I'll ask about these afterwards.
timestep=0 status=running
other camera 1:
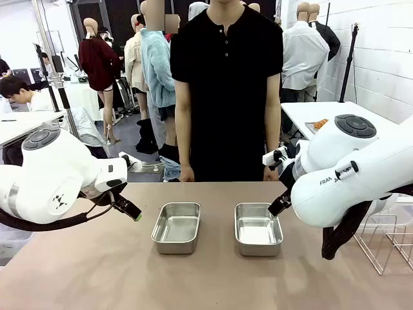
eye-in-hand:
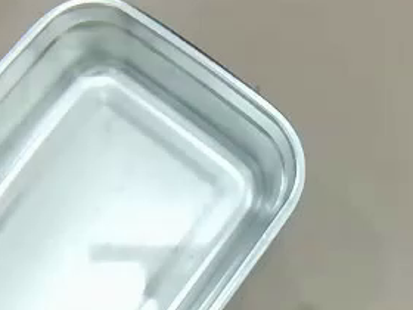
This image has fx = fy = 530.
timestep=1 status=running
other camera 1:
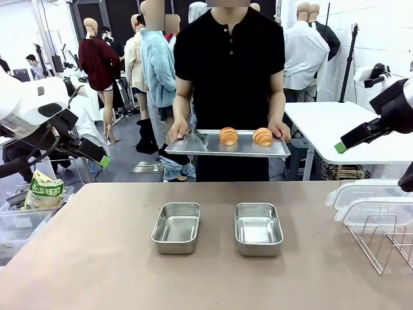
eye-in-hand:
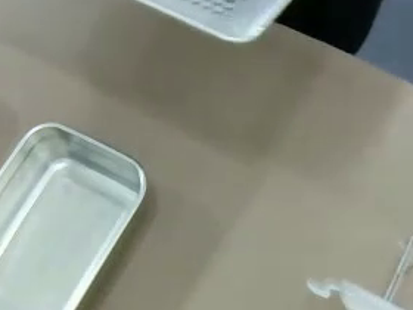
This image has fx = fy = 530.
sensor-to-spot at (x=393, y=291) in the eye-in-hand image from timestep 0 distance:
251 mm
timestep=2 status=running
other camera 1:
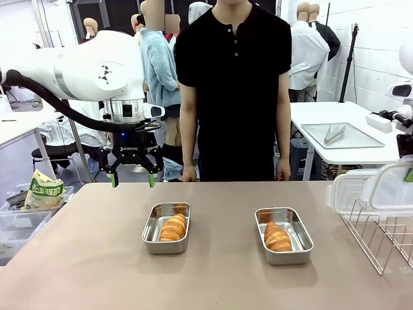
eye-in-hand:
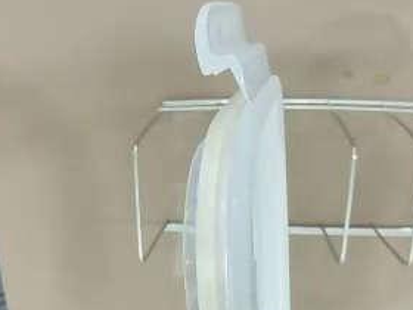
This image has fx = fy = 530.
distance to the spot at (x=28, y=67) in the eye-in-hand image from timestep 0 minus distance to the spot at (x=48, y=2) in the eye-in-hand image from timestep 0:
-52 mm
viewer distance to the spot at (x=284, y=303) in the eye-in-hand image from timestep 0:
245 mm
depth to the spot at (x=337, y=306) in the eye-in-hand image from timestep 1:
438 mm
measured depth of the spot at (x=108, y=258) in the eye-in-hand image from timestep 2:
397 mm
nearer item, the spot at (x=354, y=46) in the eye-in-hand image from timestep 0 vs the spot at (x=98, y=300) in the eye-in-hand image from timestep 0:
the spot at (x=98, y=300) in the eye-in-hand image from timestep 0
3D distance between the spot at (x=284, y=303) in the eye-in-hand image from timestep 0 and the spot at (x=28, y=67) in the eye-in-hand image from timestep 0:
158 mm
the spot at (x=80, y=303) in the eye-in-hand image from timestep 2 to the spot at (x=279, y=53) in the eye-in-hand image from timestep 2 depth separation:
57 mm
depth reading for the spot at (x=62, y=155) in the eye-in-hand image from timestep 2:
381 mm
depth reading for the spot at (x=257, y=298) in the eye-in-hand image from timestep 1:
446 mm
